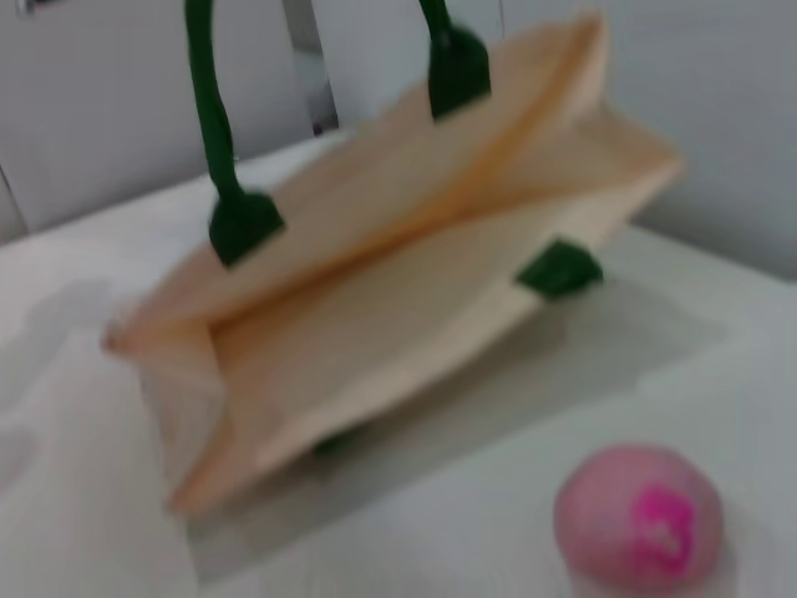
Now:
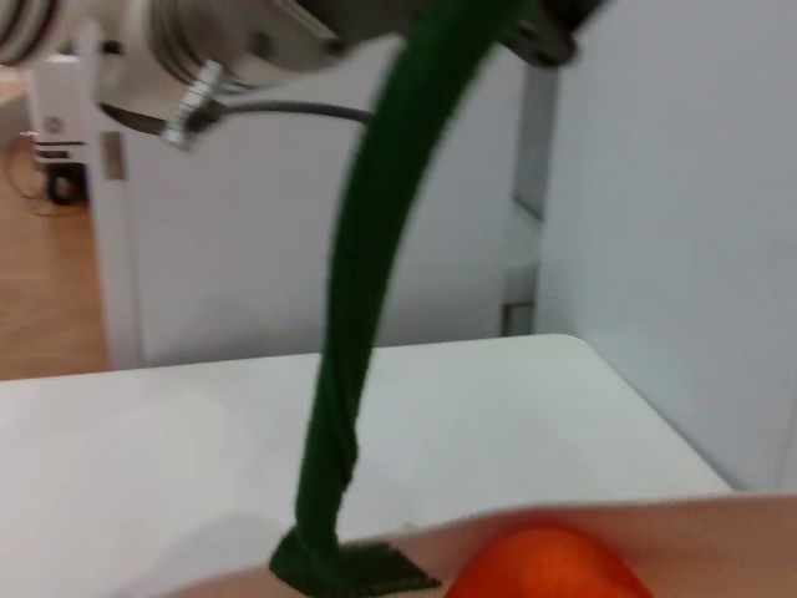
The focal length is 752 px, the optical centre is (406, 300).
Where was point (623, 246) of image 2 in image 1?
[382, 32]
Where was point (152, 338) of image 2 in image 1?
[33, 213]
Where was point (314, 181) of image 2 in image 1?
[124, 47]
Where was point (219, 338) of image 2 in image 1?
[89, 201]
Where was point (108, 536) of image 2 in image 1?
[73, 310]
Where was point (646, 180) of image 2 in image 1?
out of view
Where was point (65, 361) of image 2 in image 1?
out of view
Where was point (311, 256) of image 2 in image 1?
[143, 113]
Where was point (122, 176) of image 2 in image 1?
out of view
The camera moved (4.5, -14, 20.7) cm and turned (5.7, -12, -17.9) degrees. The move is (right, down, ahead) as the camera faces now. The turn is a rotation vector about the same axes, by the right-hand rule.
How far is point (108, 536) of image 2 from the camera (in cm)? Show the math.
Same point in image 1: (73, 310)
Lens distortion: small
With the camera's turn undone = (73, 310) rotated by (-5.7, 12, 17.9) degrees = (246, 308)
Shift in y = 308 - 536 = -228 px
Pixels from centre = 308 - 300 = 8 px
Depth = (focal length × move down - pixels from centre × move ahead) / shift = (752 × (-14) - 8 × 20.7) / (-228) = (-10528 - 165.6) / (-228) = -10693.6 / (-228) = 46.9 cm
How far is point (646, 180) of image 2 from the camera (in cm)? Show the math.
Same point in image 1: out of view, so can't triangulate
Depth ≈ 62.8 cm
